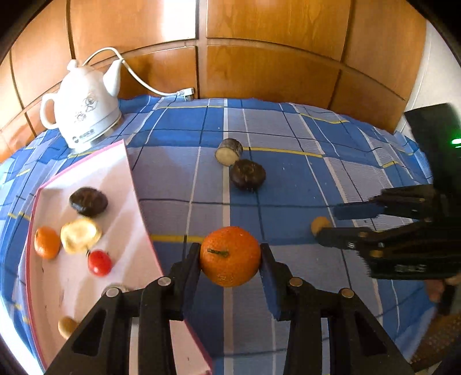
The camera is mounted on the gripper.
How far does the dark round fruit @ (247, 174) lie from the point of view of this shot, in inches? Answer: 8 in
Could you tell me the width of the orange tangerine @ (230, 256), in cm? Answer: 4 cm
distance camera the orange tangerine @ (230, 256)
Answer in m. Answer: 0.09 m
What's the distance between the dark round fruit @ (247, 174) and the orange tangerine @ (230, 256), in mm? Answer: 126 mm
